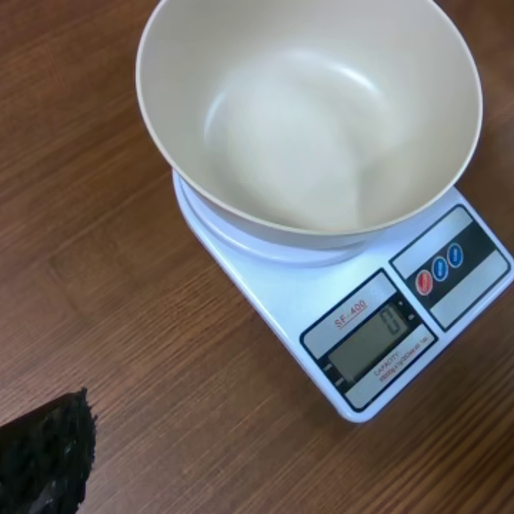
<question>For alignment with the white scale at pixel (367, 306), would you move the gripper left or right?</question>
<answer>Relative to the gripper, the white scale at pixel (367, 306) is on the right.</answer>
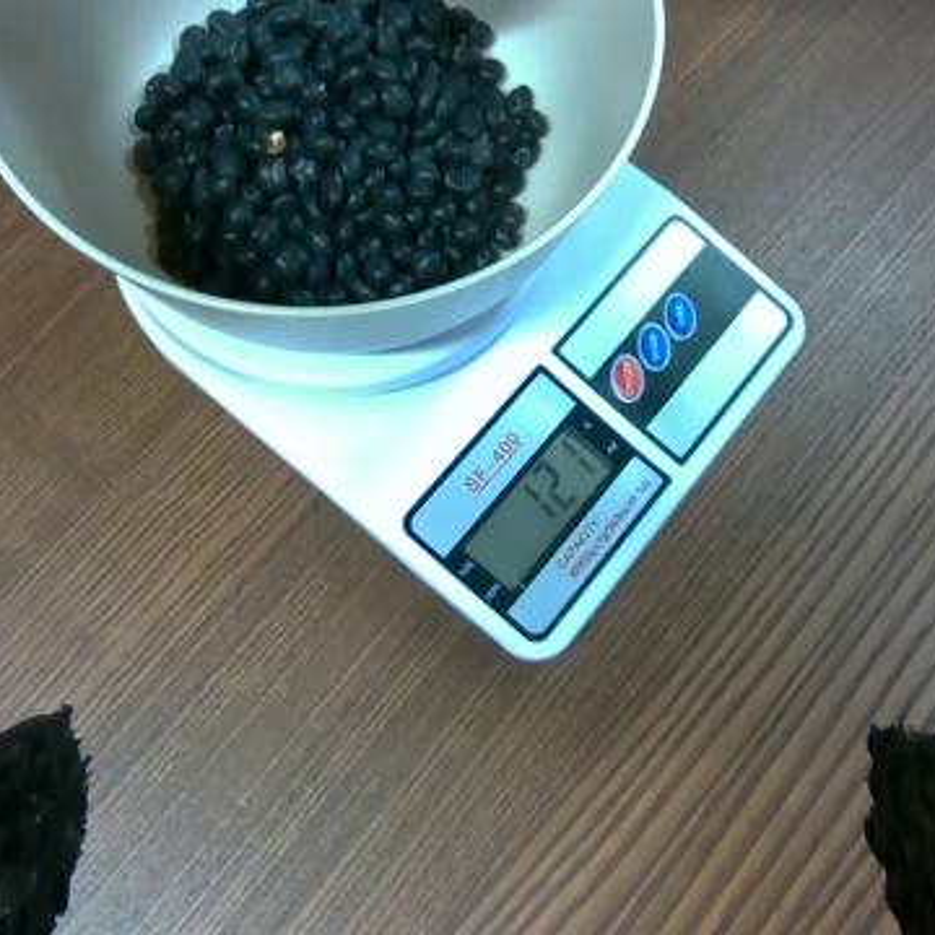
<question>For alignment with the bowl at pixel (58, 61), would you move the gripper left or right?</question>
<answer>Relative to the gripper, the bowl at pixel (58, 61) is on the left.</answer>
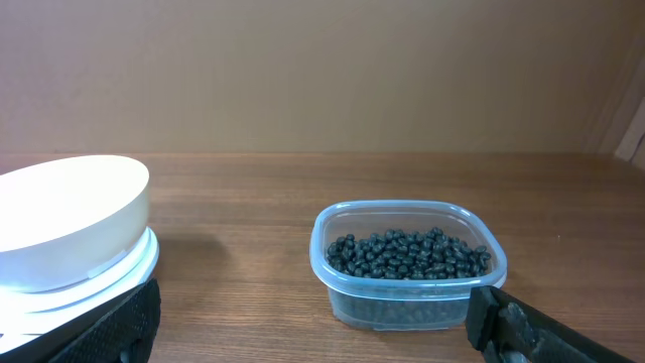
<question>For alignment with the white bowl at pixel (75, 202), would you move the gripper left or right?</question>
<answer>Relative to the gripper, the white bowl at pixel (75, 202) is on the left.</answer>
